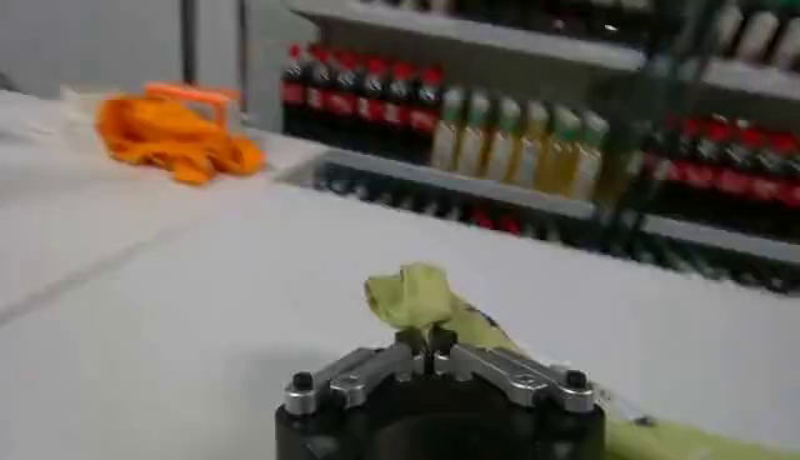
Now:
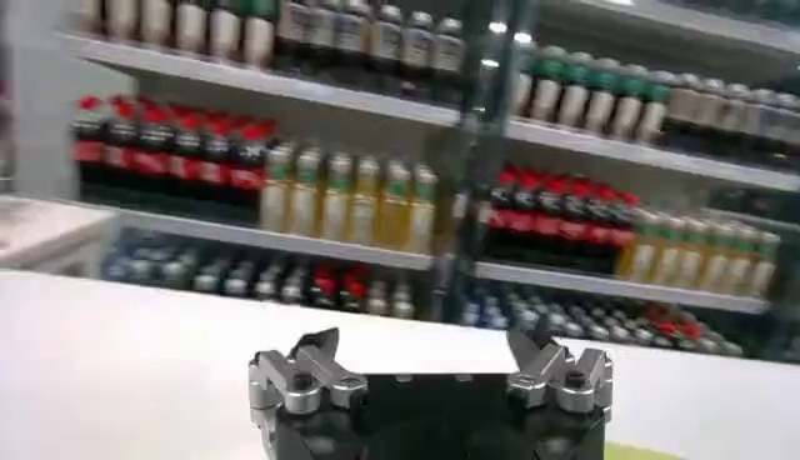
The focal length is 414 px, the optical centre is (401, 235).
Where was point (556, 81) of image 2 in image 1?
[774, 14]
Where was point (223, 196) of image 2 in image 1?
[401, 136]
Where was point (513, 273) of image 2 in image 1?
[681, 229]
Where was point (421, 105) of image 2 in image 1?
[602, 48]
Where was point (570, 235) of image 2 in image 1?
[760, 194]
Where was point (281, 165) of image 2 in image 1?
[455, 108]
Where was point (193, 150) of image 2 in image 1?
[377, 93]
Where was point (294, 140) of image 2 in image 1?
[466, 84]
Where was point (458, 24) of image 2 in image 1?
out of view
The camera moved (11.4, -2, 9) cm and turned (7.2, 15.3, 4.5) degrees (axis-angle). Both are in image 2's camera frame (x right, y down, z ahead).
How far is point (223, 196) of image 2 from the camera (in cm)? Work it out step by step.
Match in image 1: (401, 136)
Lens distortion: small
With the camera's turn undone = (401, 136) rotated by (-7.2, -15.3, -4.5) degrees = (283, 192)
Shift in x = 283 - 223 = 60 px
Pixels from centre = 283 - 401 = -118 px
Depth = (focal length * move right - pixels from centre * move ahead) / shift = (414 * 11.4 - (-118) * 9) / 60 = (4719.6 - (-1062)) / 60 = 5781.6 / 60 = 96.4 cm
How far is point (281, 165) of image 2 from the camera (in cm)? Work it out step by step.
Match in image 1: (455, 108)
Lens distortion: small
With the camera's turn undone = (455, 108) rotated by (-7.2, -15.3, -4.5) degrees = (336, 164)
Shift in x = 336 - 281 = 55 px
Pixels from centre = 336 - 401 = -65 px
Depth = (focal length * move right - pixels from centre * move ahead) / shift = (414 * 11.4 - (-65) * 9) / 55 = (4719.6 - (-585)) / 55 = 5304.6 / 55 = 96.4 cm
